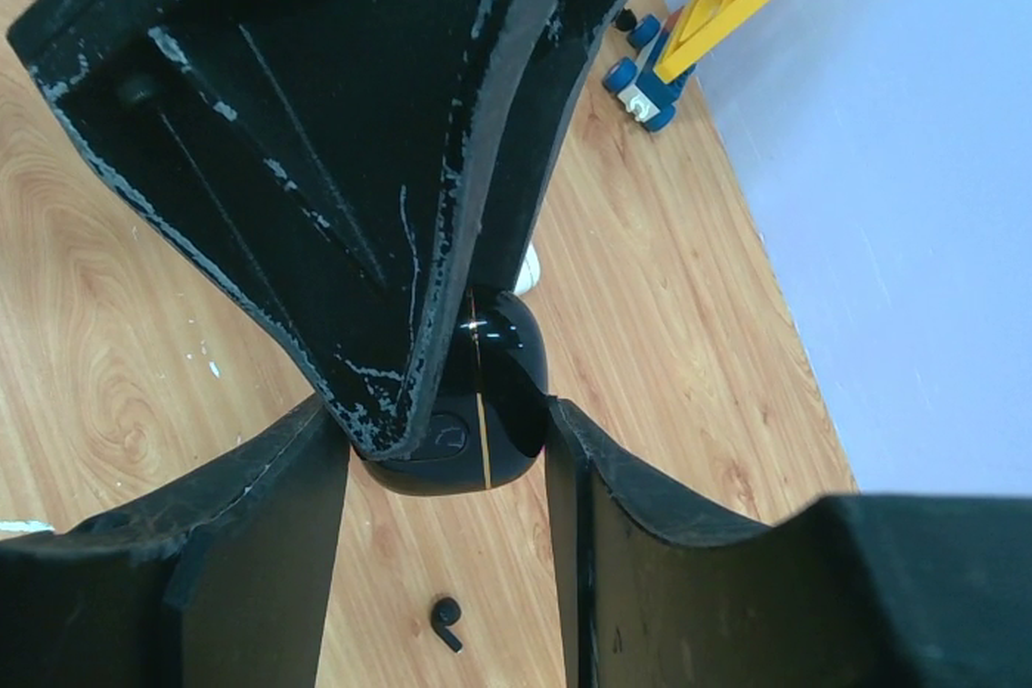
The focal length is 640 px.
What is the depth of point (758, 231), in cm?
59.2
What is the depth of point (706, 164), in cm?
57.3
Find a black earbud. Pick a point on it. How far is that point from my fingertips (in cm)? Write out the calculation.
Where the fingertips would meet: pixel (446, 407), depth ≈ 14.9 cm
Black earbud: pixel (445, 613), depth ≈ 34.9 cm
Forward = object depth − fingertip depth = 34.9 − 14.9 = 20.0 cm
Right of the fingertips ≈ -0.9 cm
Down from the fingertips ≈ 13.8 cm
Straight-line distance = √(forward² + right² + down²) = √(20.0² + (-0.9)² + 13.8²) = 24.3 cm
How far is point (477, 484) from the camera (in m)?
0.141
